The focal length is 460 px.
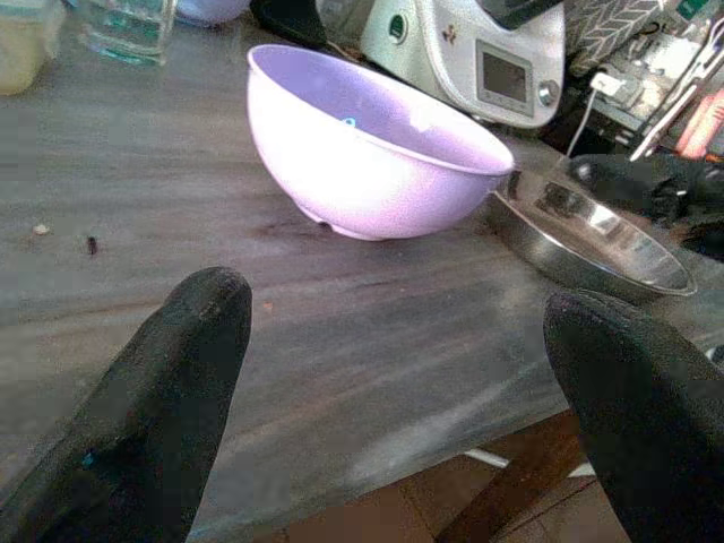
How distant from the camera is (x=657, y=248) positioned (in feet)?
1.14

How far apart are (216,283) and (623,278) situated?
25.6 centimetres

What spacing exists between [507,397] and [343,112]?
0.19m

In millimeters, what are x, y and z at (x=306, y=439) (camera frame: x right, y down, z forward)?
(-17, 49, 133)

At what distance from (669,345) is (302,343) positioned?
11.7 centimetres

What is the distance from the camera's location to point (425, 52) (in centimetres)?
57.0

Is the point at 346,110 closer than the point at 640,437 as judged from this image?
No

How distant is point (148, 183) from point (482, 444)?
18.1 cm

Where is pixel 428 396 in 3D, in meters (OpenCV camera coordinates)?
(0.023, 0.046, 0.166)

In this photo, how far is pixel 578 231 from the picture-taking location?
39.6 centimetres

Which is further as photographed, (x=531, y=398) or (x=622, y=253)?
(x=622, y=253)

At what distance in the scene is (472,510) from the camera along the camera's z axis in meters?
0.79

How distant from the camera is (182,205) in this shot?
204 mm

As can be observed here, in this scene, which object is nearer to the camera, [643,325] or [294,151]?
[643,325]

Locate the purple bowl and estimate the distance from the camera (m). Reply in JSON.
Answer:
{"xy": [368, 140], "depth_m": 0.170}

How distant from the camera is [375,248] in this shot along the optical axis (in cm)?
23.8

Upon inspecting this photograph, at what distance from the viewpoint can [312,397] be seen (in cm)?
14.6

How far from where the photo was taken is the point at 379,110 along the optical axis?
0.947 ft
